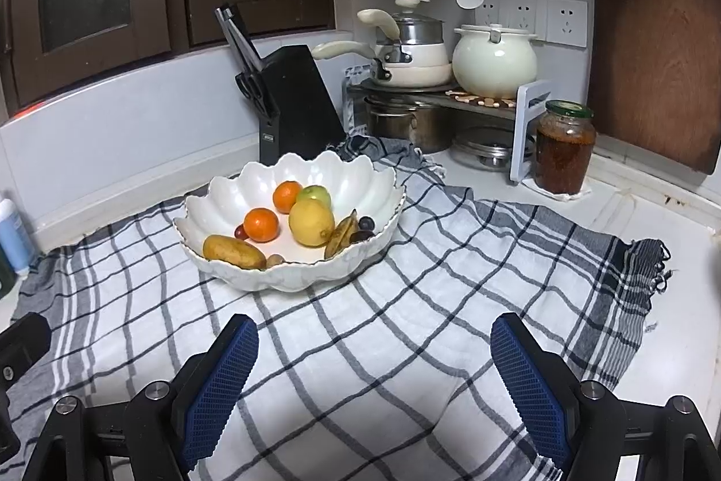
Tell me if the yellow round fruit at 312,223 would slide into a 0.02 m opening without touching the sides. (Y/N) N
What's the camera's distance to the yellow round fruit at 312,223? 0.401 m
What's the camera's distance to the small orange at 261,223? 0.422 m
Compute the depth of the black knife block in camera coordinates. 0.630 m
